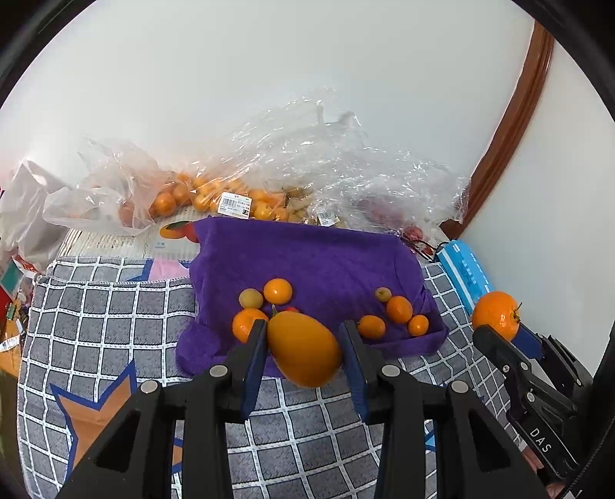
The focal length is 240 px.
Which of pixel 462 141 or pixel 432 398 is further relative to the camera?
pixel 462 141

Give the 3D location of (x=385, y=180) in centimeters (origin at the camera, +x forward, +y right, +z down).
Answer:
(36.0, 13.8, -14.3)

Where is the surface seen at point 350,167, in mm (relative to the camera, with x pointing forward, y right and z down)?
(366, 80, -166)

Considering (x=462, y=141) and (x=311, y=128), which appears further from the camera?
(x=462, y=141)

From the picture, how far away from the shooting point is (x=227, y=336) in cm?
23.1

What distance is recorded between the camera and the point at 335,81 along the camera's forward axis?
0.319 meters

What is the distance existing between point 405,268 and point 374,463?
0.313 m

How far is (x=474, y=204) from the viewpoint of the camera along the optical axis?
22.26 inches

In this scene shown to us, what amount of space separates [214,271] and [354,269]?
0.713 feet

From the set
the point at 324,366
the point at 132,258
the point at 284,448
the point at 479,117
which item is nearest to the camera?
the point at 324,366

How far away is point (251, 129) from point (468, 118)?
527 millimetres

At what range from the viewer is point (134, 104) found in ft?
0.834

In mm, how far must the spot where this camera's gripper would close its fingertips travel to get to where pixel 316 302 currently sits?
185

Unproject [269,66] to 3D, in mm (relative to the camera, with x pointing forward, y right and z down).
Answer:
(280, -55, -326)

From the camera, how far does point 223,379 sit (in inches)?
2.83

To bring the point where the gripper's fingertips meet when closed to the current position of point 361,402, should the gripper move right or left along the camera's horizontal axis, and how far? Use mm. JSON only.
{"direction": "right", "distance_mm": 21}

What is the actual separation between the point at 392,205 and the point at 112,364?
1.532 feet

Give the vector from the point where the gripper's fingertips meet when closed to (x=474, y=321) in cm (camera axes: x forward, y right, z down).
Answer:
(0.9, 12.8, 0.7)

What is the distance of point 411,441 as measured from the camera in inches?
1.77

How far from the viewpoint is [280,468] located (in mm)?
166

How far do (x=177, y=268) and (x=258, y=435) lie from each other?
230 millimetres

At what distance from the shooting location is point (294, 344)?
10.4cm

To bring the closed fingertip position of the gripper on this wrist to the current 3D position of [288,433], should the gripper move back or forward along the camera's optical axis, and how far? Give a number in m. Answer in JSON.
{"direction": "forward", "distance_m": 0.067}

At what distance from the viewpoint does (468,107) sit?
1.212 ft

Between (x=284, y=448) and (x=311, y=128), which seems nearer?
(x=284, y=448)

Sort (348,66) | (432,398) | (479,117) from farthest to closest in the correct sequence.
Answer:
(479,117) > (348,66) > (432,398)

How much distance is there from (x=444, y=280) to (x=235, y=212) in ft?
1.362
